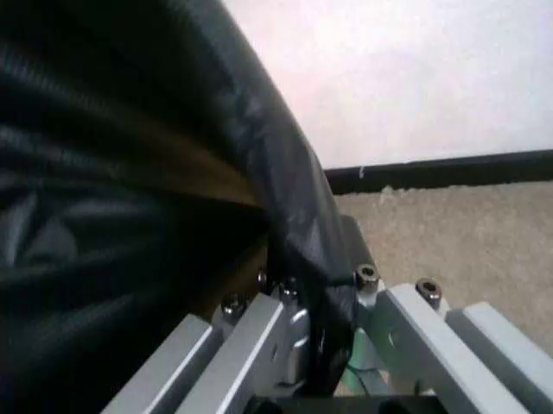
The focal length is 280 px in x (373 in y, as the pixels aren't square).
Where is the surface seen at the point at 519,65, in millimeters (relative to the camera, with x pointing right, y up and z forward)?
(313, 137, 351)

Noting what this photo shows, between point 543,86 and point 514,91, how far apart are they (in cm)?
3.0

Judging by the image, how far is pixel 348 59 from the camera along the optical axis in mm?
392

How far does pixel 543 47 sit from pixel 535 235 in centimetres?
21.6

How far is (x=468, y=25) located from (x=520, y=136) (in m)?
0.177

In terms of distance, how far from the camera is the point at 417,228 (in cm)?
49.0

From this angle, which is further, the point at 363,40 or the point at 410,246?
the point at 410,246

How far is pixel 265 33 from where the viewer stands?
393 mm

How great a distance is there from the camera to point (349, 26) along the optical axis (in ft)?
1.190

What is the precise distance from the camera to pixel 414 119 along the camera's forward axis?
431mm

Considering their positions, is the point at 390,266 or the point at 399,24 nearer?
the point at 399,24

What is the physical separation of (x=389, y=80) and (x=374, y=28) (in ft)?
0.217

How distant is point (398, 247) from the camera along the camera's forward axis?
0.487 meters

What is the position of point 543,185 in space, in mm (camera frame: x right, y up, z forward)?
(446, 30, 455)

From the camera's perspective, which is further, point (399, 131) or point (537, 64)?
point (399, 131)

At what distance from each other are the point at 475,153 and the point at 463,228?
9.3 cm

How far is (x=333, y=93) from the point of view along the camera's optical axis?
0.432 metres

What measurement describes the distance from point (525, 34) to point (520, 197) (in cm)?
22.2

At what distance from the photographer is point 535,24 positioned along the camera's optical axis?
32.0 centimetres

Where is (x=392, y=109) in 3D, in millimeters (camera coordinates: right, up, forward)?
(184, 115, 428)

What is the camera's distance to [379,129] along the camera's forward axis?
1.499 ft
